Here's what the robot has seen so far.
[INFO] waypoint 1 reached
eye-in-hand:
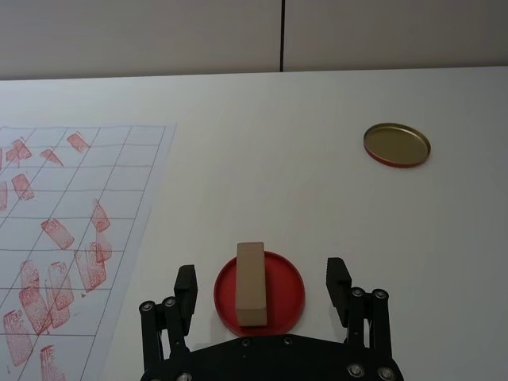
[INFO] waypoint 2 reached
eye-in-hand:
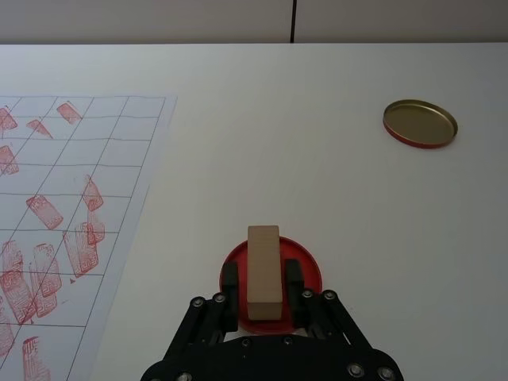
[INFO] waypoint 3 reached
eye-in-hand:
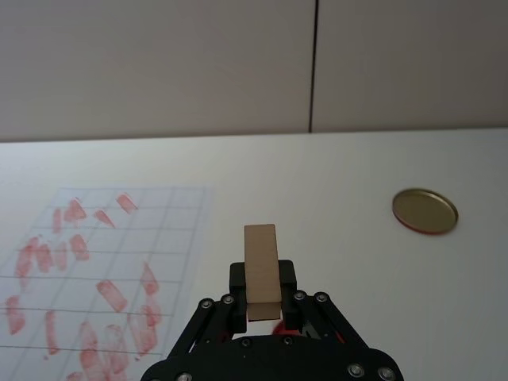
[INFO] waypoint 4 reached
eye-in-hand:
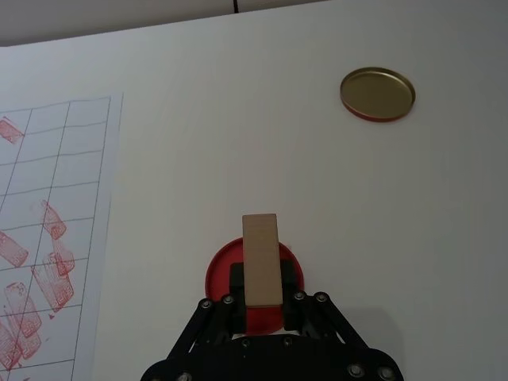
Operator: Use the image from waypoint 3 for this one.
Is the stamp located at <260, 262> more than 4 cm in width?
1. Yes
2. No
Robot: 2
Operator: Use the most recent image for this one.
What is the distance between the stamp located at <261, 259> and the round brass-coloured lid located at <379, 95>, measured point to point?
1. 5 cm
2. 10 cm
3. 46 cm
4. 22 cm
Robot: 4
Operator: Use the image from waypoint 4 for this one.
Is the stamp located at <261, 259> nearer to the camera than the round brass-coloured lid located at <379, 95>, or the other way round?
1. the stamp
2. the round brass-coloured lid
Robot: 1
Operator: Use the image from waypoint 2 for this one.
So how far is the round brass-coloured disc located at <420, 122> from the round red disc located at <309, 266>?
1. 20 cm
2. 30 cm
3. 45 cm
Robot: 1
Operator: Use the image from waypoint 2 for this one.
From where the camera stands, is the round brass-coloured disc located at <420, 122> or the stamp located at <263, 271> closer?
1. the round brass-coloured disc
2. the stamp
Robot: 2
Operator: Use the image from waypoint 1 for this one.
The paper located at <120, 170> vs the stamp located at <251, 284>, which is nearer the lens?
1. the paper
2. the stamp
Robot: 2
